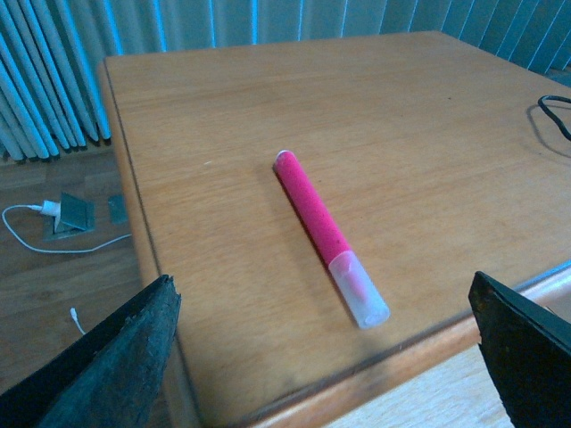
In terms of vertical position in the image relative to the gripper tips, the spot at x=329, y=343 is further down.
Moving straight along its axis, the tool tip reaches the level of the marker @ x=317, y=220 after 0.093 m.
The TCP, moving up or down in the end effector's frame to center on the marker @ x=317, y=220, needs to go 0.033 m down.
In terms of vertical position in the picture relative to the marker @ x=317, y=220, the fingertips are further down.
